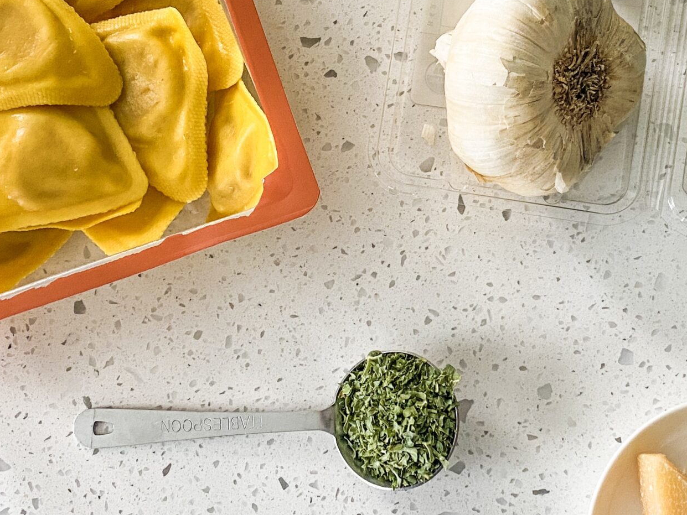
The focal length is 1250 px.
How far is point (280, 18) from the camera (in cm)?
45.8
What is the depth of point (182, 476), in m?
0.454
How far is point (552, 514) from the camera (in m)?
0.452
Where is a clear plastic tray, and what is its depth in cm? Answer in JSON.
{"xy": [655, 0], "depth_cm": 45.7}
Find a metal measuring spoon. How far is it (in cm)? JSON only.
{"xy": [226, 426], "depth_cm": 44.2}
